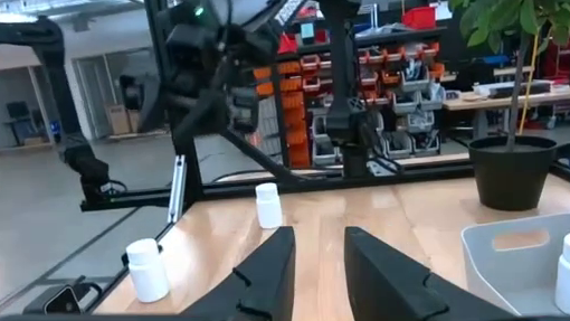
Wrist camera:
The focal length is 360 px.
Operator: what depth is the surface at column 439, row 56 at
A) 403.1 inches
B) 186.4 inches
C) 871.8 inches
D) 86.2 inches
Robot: D)
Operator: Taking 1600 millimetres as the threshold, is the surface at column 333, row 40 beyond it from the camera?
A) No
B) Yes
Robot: A)
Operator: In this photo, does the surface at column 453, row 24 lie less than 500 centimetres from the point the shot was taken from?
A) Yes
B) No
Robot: A)
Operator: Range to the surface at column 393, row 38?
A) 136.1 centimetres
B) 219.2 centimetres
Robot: B)
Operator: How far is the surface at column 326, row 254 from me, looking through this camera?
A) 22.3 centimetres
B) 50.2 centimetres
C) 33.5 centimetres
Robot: B)
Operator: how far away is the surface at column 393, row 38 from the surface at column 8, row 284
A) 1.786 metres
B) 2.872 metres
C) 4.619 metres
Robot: B)
